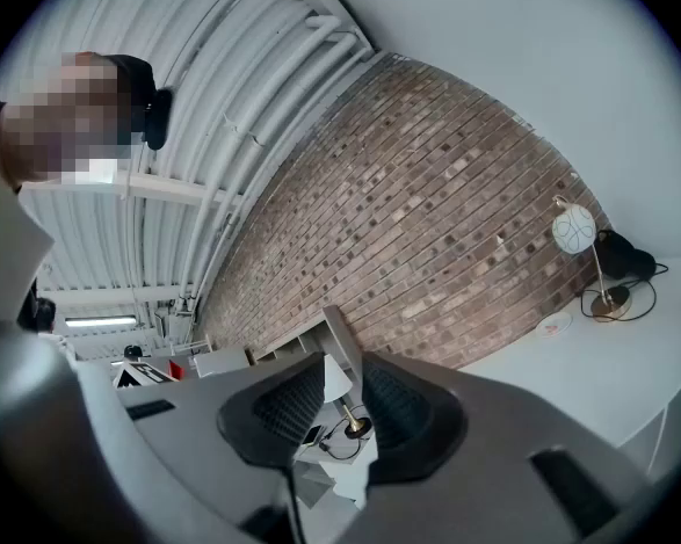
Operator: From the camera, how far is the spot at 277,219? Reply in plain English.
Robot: I'd say 132.9 cm.
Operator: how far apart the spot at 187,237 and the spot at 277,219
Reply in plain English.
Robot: 152.2 cm or so.
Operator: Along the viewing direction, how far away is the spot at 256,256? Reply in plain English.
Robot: Maybe 150.6 cm.
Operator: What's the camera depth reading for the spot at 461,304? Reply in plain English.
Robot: Its depth is about 65.9 cm.
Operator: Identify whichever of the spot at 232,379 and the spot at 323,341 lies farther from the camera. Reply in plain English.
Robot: The spot at 323,341.
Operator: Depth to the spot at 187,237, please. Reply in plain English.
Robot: The depth is 179.9 cm.
